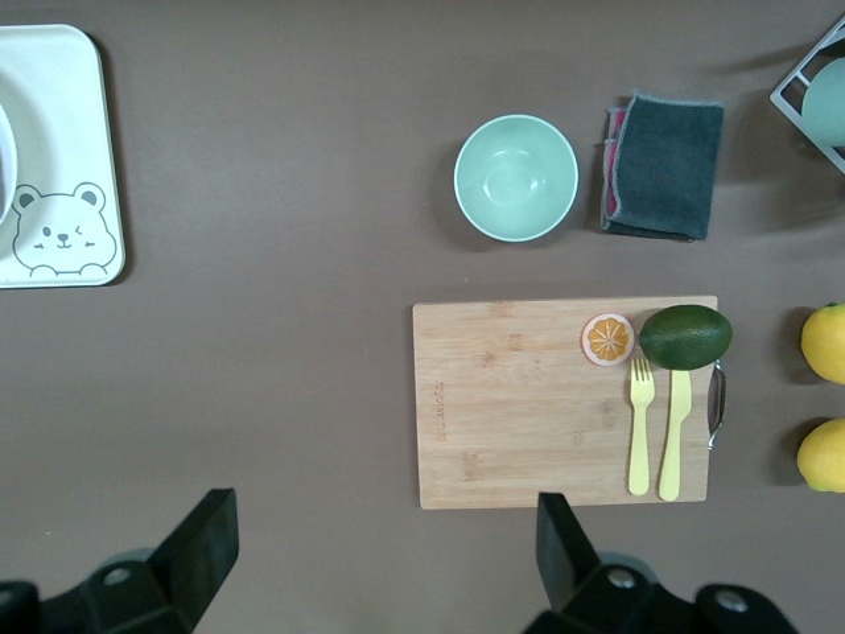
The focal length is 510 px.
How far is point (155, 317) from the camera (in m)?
0.576
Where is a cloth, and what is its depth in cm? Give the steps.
Pixel: (662, 145)
Opposite edges: (604, 160), (714, 173)
Size in the image = √((714 - 604)² + (173 - 160)²) = 111 px
Actual size ≈ 11.6 cm
Depth = focal length · actual size / size in the image = 510 · 11.6 / 111 = 53.3 cm
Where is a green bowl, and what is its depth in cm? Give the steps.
Pixel: (515, 168)
Opposite edges: (516, 115), (516, 241)
Size in the image = 241 - 115 = 126 px
Actual size ≈ 12.0 cm
Depth = focal length · actual size / size in the image = 510 · 12.0 / 126 = 48.6 cm
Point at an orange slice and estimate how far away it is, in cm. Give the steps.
Pixel: (609, 337)
Opposite edges: (608, 313), (608, 365)
Size in the image = 365 - 313 = 52 px
Actual size ≈ 5.6 cm
Depth = focal length · actual size / size in the image = 510 · 5.6 / 52 = 54.9 cm
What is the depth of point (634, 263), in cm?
55.7
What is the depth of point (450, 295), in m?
0.566
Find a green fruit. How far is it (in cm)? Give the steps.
Pixel: (681, 337)
Opposite edges: (685, 305), (685, 369)
Size in the image = 369 - 305 = 64 px
Actual size ≈ 6.3 cm
Depth = focal length · actual size / size in the image = 510 · 6.3 / 64 = 50.2 cm
